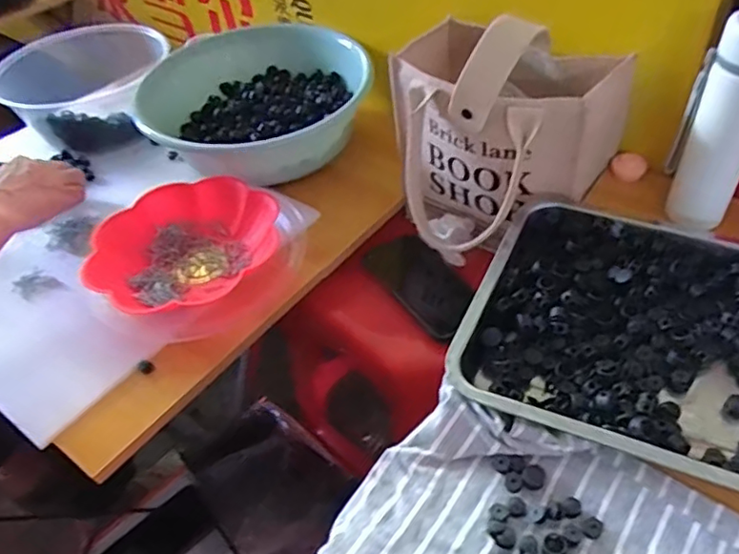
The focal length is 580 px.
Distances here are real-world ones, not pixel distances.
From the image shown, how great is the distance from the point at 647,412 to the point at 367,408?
596mm

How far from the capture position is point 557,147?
562mm

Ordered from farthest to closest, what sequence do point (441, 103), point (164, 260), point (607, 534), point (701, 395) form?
point (164, 260) → point (441, 103) → point (701, 395) → point (607, 534)

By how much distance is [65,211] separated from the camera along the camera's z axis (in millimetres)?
738

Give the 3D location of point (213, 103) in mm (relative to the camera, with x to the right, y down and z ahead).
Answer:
(-214, -242, 853)

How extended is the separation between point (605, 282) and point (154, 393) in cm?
44.4

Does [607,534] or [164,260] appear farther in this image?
[164,260]

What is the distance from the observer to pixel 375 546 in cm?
41.3

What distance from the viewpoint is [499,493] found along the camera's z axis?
16.69 inches

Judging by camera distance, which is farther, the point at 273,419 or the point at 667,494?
the point at 273,419

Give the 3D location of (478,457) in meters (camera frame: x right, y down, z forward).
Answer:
(0.086, 0.140, 0.442)

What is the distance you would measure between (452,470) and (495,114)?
32.7 cm

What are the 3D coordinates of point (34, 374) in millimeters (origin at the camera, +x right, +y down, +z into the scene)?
(-333, 99, 628)

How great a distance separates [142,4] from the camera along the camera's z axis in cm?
118.6

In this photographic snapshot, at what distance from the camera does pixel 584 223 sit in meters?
0.566

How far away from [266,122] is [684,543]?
0.646m

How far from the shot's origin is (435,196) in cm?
69.0

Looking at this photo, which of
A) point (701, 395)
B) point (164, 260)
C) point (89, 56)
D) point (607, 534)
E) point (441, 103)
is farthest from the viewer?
point (89, 56)

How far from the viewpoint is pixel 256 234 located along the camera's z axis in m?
0.682

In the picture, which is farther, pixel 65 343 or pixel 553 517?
pixel 65 343

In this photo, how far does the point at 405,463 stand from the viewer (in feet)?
1.470

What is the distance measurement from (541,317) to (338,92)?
48.1 cm

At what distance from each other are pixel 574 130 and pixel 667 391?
0.841 feet
